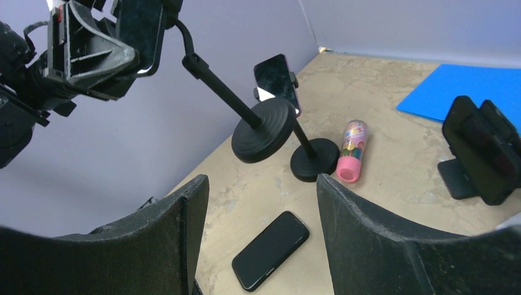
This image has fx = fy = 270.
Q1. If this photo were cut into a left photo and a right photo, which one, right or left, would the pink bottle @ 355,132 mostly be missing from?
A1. left

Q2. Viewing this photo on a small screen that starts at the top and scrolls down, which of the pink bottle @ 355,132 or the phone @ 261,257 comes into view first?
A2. the pink bottle

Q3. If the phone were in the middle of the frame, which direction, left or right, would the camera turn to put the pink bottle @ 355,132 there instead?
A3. right

